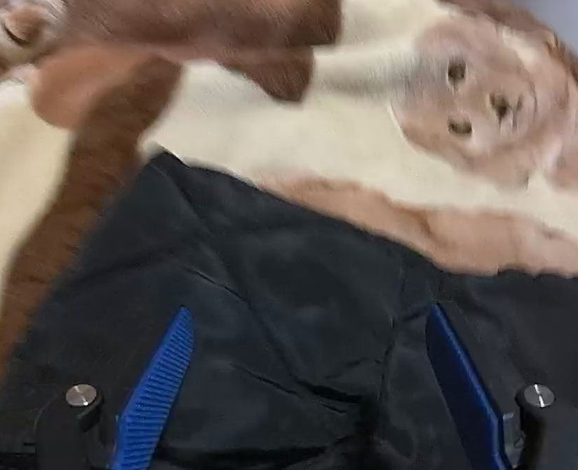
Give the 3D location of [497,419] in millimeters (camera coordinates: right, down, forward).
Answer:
(39, 37, 70)

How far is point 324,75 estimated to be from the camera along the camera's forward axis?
1.373 ft

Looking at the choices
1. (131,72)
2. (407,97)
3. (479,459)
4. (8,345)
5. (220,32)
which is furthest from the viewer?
(407,97)

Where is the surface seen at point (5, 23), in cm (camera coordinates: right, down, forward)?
(-26.3, -18.4, 29.3)

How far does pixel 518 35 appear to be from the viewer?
2.733ft

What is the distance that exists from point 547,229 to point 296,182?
11.87 inches

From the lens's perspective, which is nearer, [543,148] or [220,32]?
[220,32]

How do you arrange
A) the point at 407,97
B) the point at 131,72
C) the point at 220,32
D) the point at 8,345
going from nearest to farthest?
the point at 8,345, the point at 131,72, the point at 220,32, the point at 407,97

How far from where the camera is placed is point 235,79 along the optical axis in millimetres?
377

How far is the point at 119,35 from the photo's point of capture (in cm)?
37.9

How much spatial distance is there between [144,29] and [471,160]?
0.39 m

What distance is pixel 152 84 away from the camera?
349mm

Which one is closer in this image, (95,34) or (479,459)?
(479,459)

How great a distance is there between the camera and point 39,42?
0.33 m

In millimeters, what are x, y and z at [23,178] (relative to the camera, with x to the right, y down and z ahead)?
(-197, -37, 271)

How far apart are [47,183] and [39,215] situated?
2.9 cm

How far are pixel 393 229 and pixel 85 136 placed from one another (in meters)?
0.27

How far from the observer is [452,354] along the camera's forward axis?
0.309 feet

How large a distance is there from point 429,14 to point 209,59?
29.7 centimetres

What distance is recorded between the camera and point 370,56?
434 mm

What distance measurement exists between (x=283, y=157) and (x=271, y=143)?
1.8cm

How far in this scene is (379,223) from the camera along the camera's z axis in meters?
0.35

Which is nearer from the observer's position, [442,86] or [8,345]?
[8,345]
